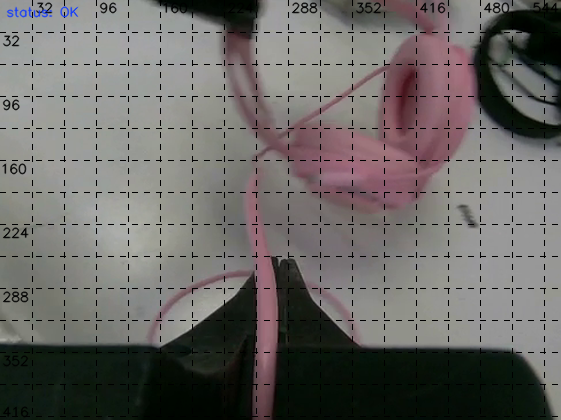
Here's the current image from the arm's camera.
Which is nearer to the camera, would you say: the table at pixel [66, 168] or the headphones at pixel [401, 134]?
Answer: The headphones sits closer.
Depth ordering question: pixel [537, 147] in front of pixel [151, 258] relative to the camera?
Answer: no
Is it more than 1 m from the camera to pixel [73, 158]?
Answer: no
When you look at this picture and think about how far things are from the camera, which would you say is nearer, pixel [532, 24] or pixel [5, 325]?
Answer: Pixel [5, 325], by the look of it.
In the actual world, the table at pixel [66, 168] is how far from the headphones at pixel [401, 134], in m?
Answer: Somewhere around 0.31 m.
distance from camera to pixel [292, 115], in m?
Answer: Roughly 0.49 m from the viewpoint.
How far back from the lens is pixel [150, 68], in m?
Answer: 0.50 m, roughly.
